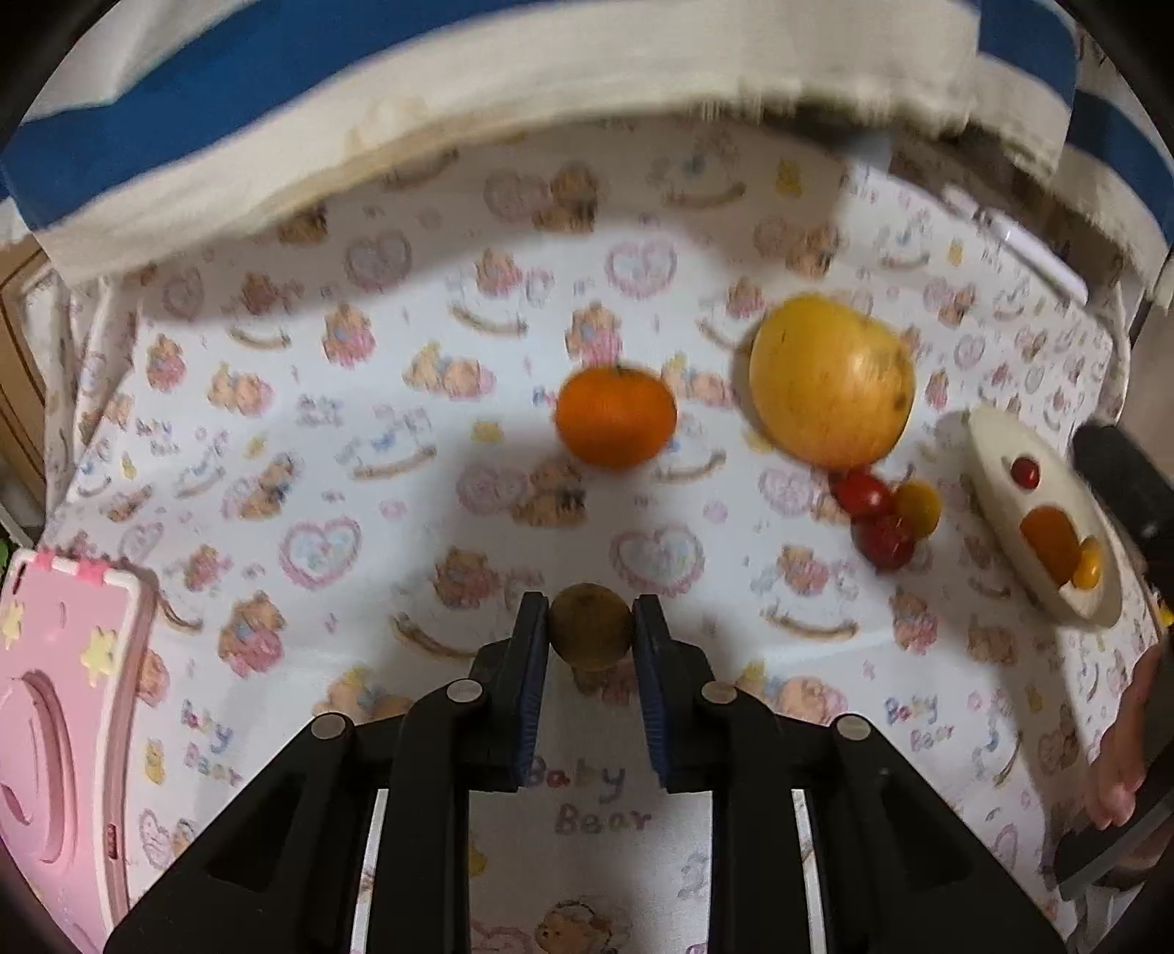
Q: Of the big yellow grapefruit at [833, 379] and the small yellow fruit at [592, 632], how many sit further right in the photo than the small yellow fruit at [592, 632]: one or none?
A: one
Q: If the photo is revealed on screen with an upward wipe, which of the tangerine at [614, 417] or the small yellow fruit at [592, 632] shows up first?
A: the small yellow fruit
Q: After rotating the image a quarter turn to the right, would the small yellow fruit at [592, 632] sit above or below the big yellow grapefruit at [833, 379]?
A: above
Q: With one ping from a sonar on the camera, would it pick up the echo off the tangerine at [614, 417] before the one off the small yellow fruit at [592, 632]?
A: no
